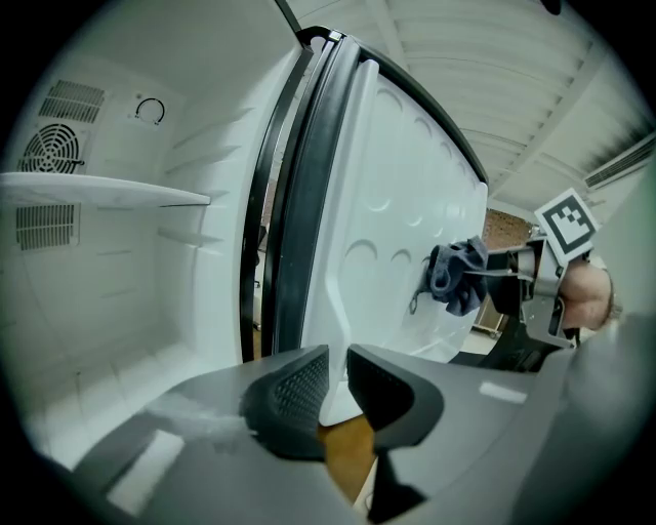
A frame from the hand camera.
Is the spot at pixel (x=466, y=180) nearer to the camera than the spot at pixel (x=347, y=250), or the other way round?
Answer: The spot at pixel (x=347, y=250), I think.
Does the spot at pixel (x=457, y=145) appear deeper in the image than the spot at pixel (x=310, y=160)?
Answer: Yes
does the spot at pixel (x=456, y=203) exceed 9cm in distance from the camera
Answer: Yes
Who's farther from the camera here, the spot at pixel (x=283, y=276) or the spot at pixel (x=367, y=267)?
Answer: That would be the spot at pixel (x=367, y=267).
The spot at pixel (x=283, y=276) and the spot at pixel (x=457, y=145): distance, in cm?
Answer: That's roughly 33.2cm.
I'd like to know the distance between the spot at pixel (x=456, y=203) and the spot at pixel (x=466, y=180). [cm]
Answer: 6.9cm
